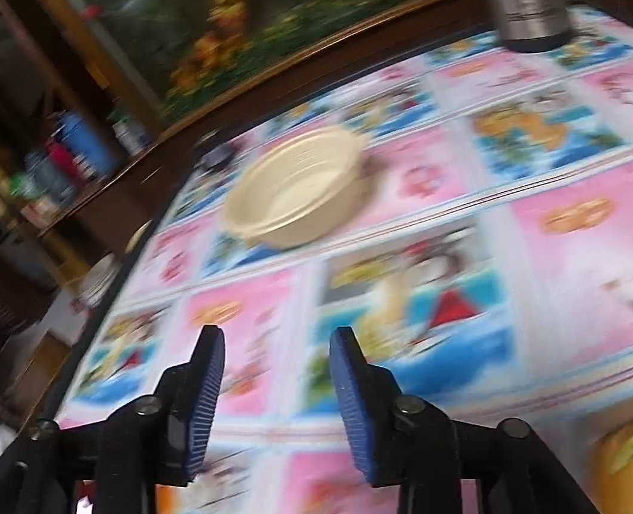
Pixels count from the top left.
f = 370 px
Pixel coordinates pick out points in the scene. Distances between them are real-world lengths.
What's the straight distance from the point at (573, 174) over to the point at (564, 353)?
136 millimeters
Estimate the real-world distance between the point at (342, 354) and the point at (514, 0).
461 millimeters
How far from the camera would you say the point at (514, 0) is?
314 millimeters
How far is the point at (12, 260) from the point at (465, 180)?
4518 millimeters
I'm trying to figure out how much farther back the point at (465, 180) is than the point at (342, 354). Any idea?
161 millimeters
Would you say the point at (573, 174) or the point at (294, 124) is farther from the camera?
The point at (294, 124)
